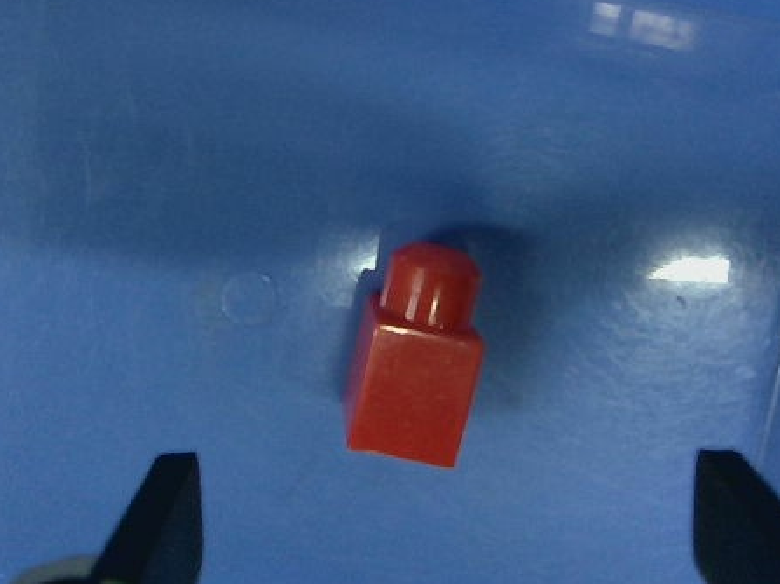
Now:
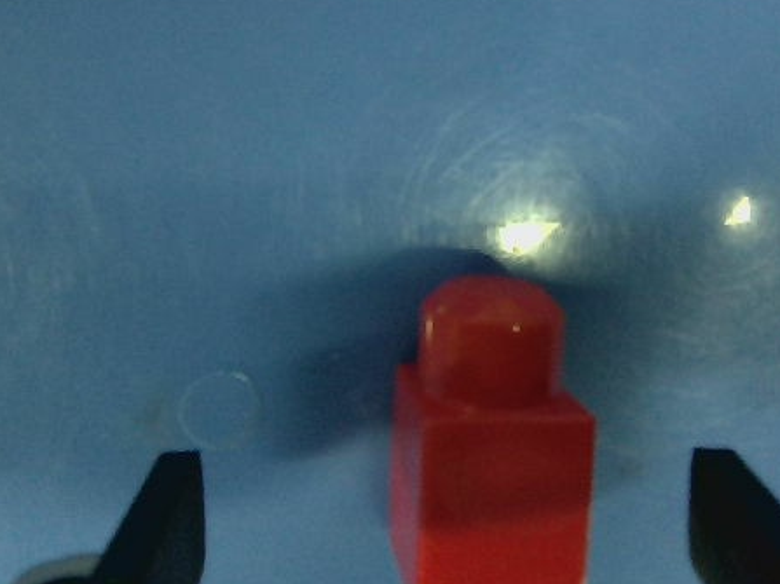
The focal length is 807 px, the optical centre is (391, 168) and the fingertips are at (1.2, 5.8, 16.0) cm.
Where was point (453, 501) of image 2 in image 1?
[383, 385]
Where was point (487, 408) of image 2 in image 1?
[418, 327]
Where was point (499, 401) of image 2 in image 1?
[426, 325]
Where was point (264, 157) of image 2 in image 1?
[310, 138]
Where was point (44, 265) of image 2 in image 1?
[155, 179]
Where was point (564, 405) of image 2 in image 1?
[469, 336]
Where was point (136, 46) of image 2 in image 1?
[245, 50]
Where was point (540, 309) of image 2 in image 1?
[465, 270]
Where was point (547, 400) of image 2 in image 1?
[458, 330]
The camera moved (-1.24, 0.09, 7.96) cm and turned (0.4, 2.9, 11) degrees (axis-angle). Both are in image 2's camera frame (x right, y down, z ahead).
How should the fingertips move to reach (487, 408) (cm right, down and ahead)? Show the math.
Same point in image 1: (418, 327)
Lens distortion: small
Without the rotation = (418, 327) rotated by (-0.4, -2.9, -11) degrees = (408, 328)
Disparity in y = 328 − 408 = -80 px
Pixels from centre = 328 − 168 = 160 px
Depth = (focal length × move down − pixels from centre × move ahead) / disparity = (807 × 0.09 − 160 × 7.96) / (-80) = (72.63 − 1273.6) / (-80) = -1200.97 / (-80) = 15.0 cm
Right of the camera = (x − centre x) × depth / focal length = (487 − 391) × 15.0 / 807 = 1.8 cm
Down from the camera = (y − centre y) × depth / focal length = (408 − 168) × 15.0 / 807 = 4.5 cm
From the fingertips = (right, down, depth) − fingertips = (1.8, 4.5, 15.0) − (1.2, 5.8, 16.0) = (0.6, -1.3, -1.0) cm
Is that point where the fingertips would close? maybe
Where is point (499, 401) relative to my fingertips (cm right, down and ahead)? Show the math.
Same point in image 1: (426, 325)
Lens distortion: small
Without the rotation = (426, 325) rotated by (-0.4, -2.9, -11) degrees = (415, 325)
Disparity in x = 415 − 499 = -84 px
Pixels from centre = 415 − 391 = 24 px
Depth = (focal length × move right − pixels from centre × move ahead) / disparity = (807 × (-1.24) − 24 × 7.96) / (-84) = (-1000.68 − 191.04) / (-84) = -1191.72 / (-84) = 14.2 cm
Right of the camera = (x − centre x) × depth / focal length = (499 − 391) × 14.2 / 807 = 1.9 cm
Down from the camera = (y − centre y) × depth / focal length = (401 − 168) × 14.2 / 807 = 4.1 cm
From the fingertips = (right, down, depth) − fingertips = (1.9, 4.1, 14.2) − (1.2, 5.8, 16.0) = (0.7, -1.7, -1.8) cm
Is that point where the fingertips would close? no
